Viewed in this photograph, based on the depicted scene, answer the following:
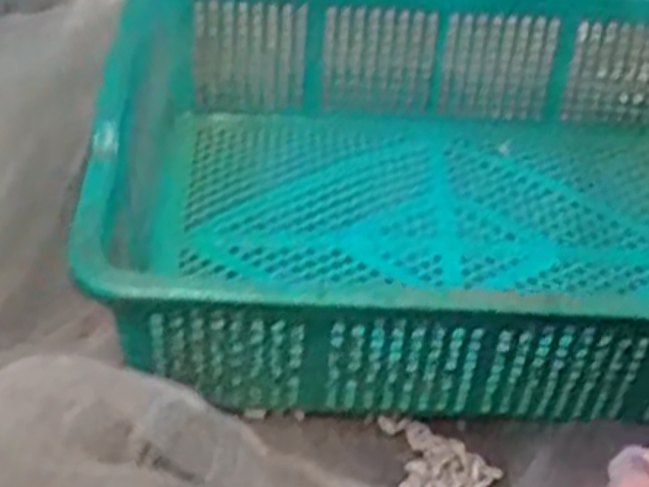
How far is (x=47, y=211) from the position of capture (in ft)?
2.65

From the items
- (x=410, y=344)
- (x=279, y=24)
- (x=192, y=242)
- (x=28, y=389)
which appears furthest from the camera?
(x=279, y=24)

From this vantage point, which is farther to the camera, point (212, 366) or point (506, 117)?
point (506, 117)

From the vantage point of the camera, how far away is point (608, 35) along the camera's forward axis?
0.93 m

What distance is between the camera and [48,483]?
562 millimetres

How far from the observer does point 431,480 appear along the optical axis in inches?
26.42

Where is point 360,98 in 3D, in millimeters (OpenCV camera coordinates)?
(29, -117, 933)

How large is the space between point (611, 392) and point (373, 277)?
192mm

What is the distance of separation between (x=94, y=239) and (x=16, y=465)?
14.8cm

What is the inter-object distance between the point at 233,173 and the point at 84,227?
0.918 ft

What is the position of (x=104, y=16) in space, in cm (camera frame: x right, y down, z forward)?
(-19.4, -19.9, 101.5)

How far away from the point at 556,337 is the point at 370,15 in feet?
1.22

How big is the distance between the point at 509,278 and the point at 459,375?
15.3 centimetres

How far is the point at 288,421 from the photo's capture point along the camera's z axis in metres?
0.70

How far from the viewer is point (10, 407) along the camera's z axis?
55.5 cm

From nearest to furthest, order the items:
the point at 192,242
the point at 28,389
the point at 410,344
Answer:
the point at 28,389, the point at 410,344, the point at 192,242

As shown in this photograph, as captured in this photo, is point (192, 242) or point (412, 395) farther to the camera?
point (192, 242)

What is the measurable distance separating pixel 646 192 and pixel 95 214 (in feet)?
1.49

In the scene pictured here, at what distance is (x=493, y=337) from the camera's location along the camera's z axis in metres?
0.64

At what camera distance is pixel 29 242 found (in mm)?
797

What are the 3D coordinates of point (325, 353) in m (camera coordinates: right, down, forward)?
(0.000, 0.064, 0.655)

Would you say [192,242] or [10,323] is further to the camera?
[192,242]

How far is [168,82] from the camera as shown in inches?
34.38
